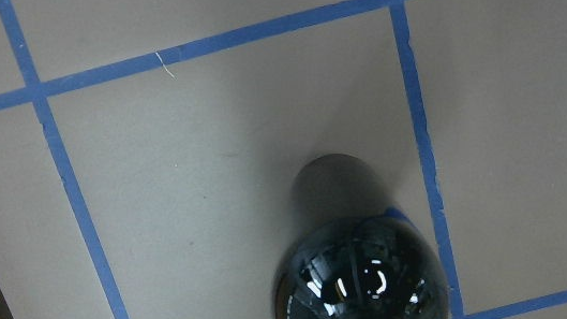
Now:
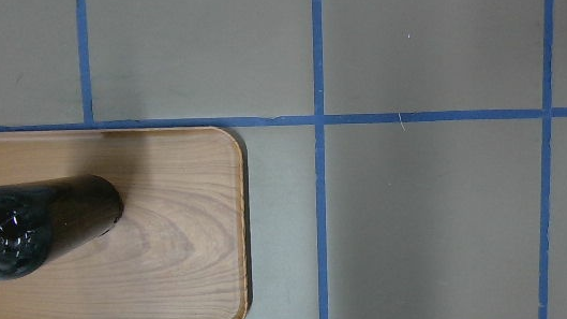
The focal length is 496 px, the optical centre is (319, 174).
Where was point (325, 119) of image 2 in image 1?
[45, 89]
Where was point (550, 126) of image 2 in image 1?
[404, 15]
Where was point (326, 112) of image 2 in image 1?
[42, 77]
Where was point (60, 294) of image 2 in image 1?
out of view
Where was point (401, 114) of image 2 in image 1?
[161, 53]
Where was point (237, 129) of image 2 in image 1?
out of view
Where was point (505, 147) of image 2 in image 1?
[340, 68]
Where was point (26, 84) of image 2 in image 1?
out of view
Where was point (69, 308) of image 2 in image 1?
out of view
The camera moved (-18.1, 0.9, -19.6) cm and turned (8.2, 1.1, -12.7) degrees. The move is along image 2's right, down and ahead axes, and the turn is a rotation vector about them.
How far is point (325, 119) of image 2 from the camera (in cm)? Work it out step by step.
In image 1: (45, 89)
Lens distortion: small
With the camera's turn undone = (45, 89) rotated by (-8.2, -1.1, 12.7) degrees = (56, 102)
Shift in x = 56 − 325 = -269 px
Pixels from centre = 56 − 319 = -263 px
Depth = (focal length × move right − pixels from centre × move ahead) / shift = (496 × (-18.1) − (-263) × (-19.6)) / (-269) = (-8977.6 − 5154.8) / (-269) = -14132.4 / (-269) = 52.5 cm
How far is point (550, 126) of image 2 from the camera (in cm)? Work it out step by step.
In image 1: (404, 15)
Lens distortion: small
With the camera's turn undone = (404, 15) rotated by (-8.2, -1.1, 12.7) degrees = (416, 111)
Shift in x = 416 − 550 = -134 px
Pixels from centre = 416 − 319 = 97 px
Depth = (focal length × move right − pixels from centre × move ahead) / shift = (496 × (-18.1) − 97 × (-19.6)) / (-134) = (-8977.6 − (-1901.2)) / (-134) = -7076.4 / (-134) = 52.8 cm
